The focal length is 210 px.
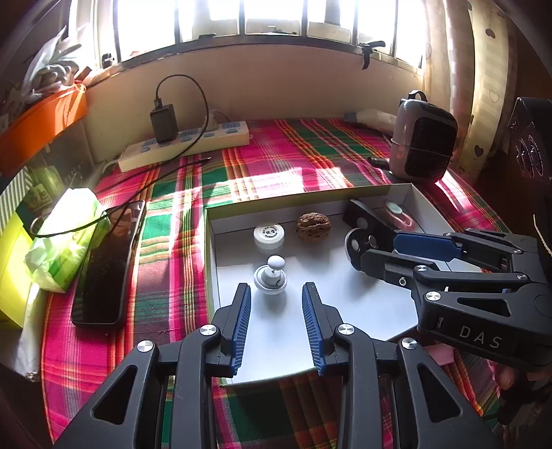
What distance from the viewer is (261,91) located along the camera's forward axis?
0.405 meters

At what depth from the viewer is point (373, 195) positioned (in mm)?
222

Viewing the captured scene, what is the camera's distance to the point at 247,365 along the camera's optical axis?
0.128 meters

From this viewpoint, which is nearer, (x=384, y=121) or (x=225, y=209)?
(x=225, y=209)

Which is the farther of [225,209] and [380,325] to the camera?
[225,209]

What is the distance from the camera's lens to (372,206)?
23.1 cm

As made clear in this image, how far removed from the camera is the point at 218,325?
0.275 feet

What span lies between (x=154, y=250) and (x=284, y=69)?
45.4 centimetres

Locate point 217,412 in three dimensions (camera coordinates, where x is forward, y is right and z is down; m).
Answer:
(0.103, -0.040, 0.122)

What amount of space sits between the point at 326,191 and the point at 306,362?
15.5cm

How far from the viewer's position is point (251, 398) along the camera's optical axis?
113mm

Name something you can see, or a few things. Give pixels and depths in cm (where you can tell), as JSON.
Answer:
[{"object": "bench", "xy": [276, 162], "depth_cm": 31.0}, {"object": "green tissue pack", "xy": [66, 238]}, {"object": "white knob", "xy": [271, 275], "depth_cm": 15.6}, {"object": "black charger", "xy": [164, 123], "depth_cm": 30.2}, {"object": "white power strip", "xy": [186, 145], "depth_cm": 32.8}, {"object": "dark phone", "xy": [109, 263], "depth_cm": 17.4}]

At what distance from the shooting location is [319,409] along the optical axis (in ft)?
0.350

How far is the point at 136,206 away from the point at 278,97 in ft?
1.292

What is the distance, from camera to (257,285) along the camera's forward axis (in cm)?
15.8

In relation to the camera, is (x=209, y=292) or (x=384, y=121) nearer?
(x=209, y=292)

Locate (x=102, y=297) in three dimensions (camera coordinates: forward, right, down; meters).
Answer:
(0.146, -0.165, 0.060)

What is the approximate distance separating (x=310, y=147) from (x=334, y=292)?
0.276m
